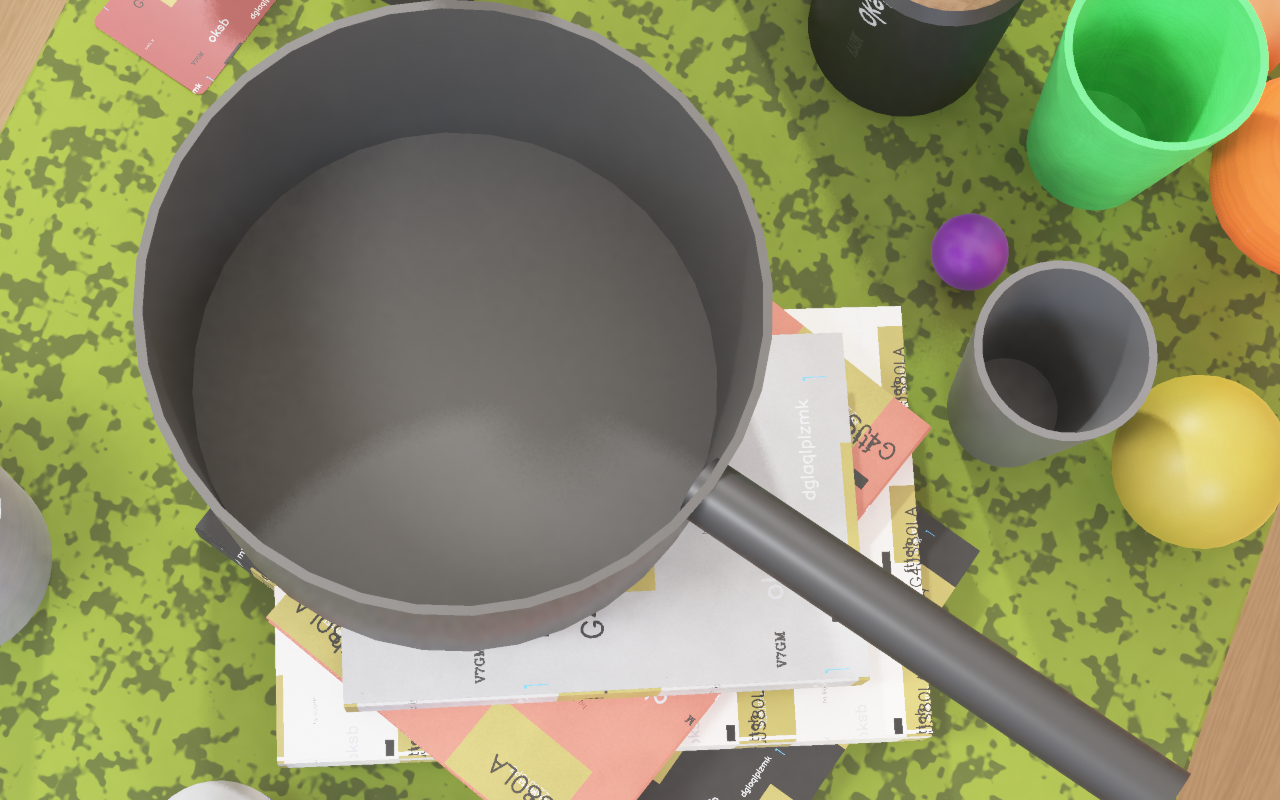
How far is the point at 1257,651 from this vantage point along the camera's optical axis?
1.591 meters

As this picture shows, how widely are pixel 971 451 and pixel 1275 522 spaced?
758 mm

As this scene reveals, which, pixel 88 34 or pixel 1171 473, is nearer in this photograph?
pixel 1171 473

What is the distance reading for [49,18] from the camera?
1630mm

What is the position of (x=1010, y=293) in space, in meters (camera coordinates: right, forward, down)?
(0.135, 0.854, -0.039)

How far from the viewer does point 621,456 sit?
33.08 inches

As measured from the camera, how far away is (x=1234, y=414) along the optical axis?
87.3 centimetres

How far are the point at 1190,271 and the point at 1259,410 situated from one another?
9.2cm

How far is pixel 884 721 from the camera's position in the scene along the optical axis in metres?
0.862

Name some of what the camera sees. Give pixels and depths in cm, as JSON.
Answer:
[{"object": "pot", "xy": [504, 354], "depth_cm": 84.6}, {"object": "cup", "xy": [1144, 91], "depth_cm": 94.7}]

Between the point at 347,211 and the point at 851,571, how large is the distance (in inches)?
9.88

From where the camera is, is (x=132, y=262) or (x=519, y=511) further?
(x=132, y=262)

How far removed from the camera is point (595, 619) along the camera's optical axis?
2.725ft

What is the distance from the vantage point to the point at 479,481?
83.4 cm

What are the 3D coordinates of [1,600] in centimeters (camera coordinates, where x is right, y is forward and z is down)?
(-22.7, 83.4, 7.1)

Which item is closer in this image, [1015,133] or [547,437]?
[547,437]

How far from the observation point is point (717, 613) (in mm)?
834

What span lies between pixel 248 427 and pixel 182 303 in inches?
2.24
